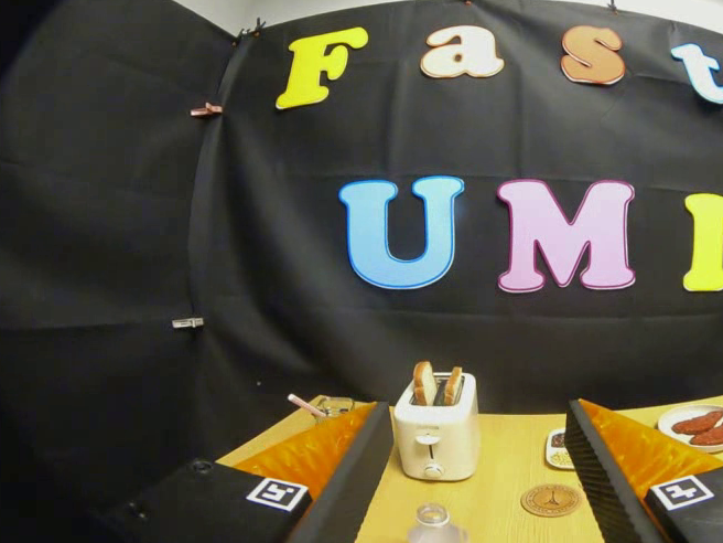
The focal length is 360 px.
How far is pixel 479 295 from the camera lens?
0.800 meters

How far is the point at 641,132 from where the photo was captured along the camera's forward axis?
656mm

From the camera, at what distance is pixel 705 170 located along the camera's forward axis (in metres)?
0.592

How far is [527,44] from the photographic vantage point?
0.752 m

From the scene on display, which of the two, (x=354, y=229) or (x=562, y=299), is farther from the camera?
(x=354, y=229)

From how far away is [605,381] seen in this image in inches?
27.61

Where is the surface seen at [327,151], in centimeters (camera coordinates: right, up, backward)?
(-10.8, 35.9, -92.9)

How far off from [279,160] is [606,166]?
2.883 ft

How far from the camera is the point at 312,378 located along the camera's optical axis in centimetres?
94.9

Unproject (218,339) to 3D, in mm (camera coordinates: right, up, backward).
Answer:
(-454, -230, -1037)

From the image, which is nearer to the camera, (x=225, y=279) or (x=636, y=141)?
(x=636, y=141)

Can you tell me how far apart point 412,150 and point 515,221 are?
32.7 cm

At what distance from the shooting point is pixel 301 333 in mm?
947

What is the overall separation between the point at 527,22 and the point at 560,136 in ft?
1.567

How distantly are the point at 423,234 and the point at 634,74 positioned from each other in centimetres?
81.2

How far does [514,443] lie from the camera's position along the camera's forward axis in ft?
1.908

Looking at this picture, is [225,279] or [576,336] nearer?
[576,336]
